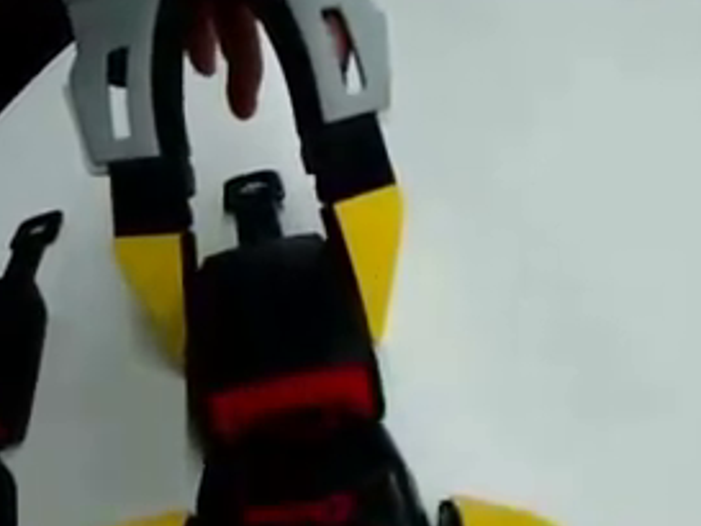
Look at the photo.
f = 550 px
Operator: How far is it from the spot at (363, 168) over to the spot at (168, 398)?
a: 6 cm b: 9 cm
Robot: b
Operator: For this image, determine the depth of the spot at (109, 268).
a: 81 cm b: 154 cm c: 22 cm d: 42 cm
Robot: c
Operator: What's the range from the camera to the spot at (363, 168)?
a: 8 cm b: 16 cm
Robot: b
Operator: Quick one: depth of the spot at (168, 398)?
a: 16 cm b: 12 cm
Robot: a
Operator: What's the distance from my viewpoint to the spot at (55, 80)?
a: 31 cm b: 52 cm
Robot: b
Operator: I want to know how far the spot at (527, 493) is from the camera.
a: 13 cm b: 27 cm c: 6 cm d: 58 cm
Robot: a
Operator: Depth estimate for the spot at (692, 432), please.
a: 48 cm b: 13 cm c: 7 cm d: 25 cm
Robot: b
Operator: how far apart the spot at (527, 493) and the spot at (55, 80)
a: 265 cm b: 162 cm c: 99 cm d: 60 cm
Robot: d
